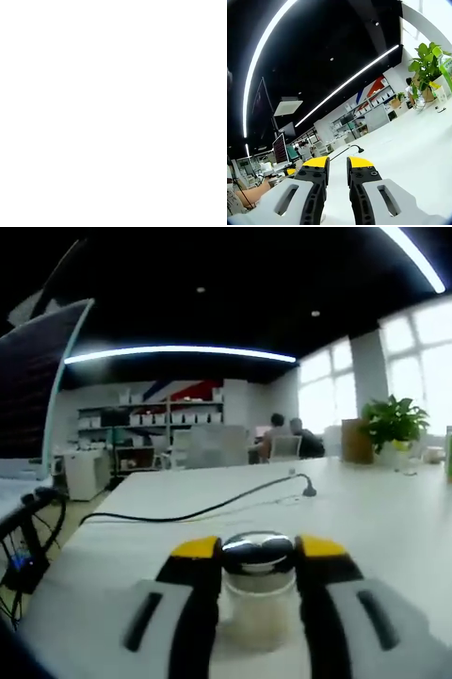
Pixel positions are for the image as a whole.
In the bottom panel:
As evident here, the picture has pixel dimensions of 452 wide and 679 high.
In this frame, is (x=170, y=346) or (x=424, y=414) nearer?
(x=424, y=414)

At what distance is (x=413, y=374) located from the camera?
1.469m

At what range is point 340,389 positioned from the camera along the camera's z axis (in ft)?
9.485

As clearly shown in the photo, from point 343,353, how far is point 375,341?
0.758 metres

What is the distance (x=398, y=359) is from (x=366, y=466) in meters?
2.237

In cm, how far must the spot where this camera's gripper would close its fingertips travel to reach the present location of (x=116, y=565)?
21.6

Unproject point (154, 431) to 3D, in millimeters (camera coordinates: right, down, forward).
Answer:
(-1821, -523, 4767)

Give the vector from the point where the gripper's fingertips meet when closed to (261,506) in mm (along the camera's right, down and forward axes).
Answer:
(60, 73, 300)

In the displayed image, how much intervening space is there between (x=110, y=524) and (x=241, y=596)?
13.68 inches

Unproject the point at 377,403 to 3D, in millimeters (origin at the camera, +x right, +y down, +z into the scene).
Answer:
(767, -259, 764)

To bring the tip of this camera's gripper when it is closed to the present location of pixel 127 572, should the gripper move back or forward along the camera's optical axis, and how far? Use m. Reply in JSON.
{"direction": "forward", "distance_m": 0.071}

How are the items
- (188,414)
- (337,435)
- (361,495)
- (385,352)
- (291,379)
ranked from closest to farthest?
(361,495)
(337,435)
(385,352)
(291,379)
(188,414)

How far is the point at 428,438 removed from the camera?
79.7 centimetres

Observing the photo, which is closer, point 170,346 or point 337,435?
point 337,435

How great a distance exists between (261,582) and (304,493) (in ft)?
1.426

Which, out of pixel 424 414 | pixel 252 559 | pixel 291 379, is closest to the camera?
pixel 252 559

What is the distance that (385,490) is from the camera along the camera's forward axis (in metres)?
0.418

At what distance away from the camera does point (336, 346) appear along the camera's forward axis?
2.788 meters

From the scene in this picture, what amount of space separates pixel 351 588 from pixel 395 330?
127.16 inches

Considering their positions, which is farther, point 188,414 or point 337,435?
point 188,414

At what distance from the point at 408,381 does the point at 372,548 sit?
8.949 feet

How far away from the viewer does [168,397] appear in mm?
4668

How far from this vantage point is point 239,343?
3.712m

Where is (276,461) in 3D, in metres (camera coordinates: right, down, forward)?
(0.690, 0.111, 2.645)

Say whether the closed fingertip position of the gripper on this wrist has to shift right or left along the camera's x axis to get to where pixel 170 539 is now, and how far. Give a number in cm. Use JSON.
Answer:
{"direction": "left", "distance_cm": 11.3}

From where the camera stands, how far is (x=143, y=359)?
13.653ft

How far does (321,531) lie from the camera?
0.279 m
